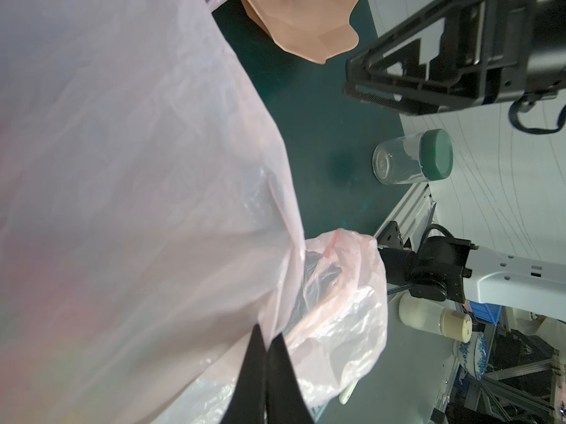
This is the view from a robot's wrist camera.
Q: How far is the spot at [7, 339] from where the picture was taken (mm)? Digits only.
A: 159
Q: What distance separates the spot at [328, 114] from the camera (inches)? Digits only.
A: 15.9
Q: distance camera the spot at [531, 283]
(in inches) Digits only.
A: 12.5
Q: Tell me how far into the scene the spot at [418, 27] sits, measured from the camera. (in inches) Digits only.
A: 6.3
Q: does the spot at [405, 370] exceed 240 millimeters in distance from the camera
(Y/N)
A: Y
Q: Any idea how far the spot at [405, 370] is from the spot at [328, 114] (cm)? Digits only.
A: 55.3
